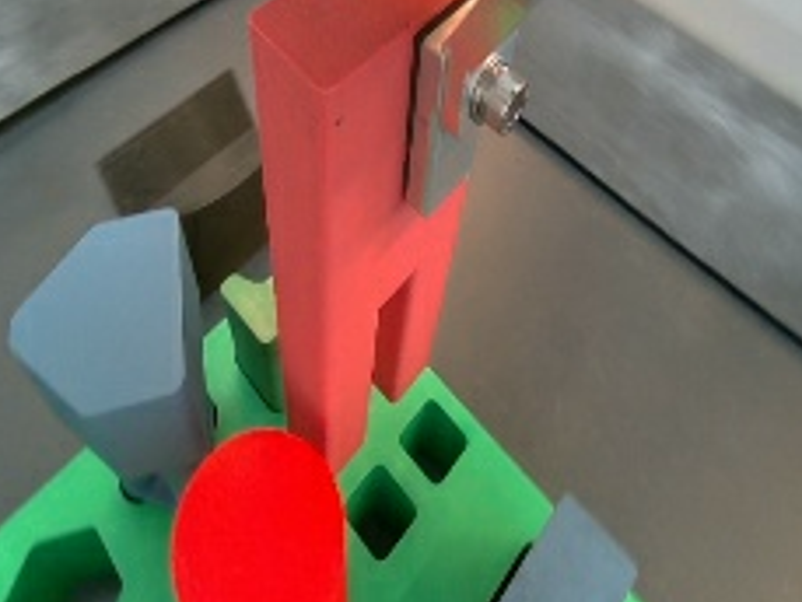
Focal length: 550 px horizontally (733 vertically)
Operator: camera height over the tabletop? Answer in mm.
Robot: 310 mm
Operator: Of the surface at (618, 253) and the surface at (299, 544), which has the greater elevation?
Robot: the surface at (299, 544)
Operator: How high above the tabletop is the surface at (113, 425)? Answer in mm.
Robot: 142 mm
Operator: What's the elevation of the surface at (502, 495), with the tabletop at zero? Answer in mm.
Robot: 49 mm
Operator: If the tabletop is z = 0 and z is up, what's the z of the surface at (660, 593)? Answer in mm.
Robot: 0 mm
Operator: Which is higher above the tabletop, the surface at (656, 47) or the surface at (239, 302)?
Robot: the surface at (239, 302)
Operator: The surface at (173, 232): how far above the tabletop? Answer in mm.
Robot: 150 mm
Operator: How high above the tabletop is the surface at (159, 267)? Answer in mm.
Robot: 150 mm
